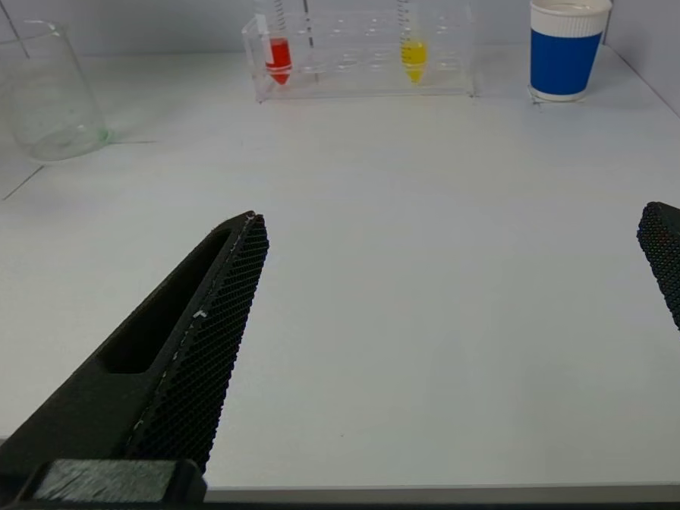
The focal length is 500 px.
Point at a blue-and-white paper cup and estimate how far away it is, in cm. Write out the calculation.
Pixel: (568, 15)
Edge pixels: (531, 47), (598, 47)
Span in pixels = 598 - 531 = 67 px
Real span ~ 6.3 cm
Distance = focal length * real span / span in pixels = 500 * 6.3 / 67 = 47.0 cm
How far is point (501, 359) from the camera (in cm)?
25.8
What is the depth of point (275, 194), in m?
0.39
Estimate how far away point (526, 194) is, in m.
0.38
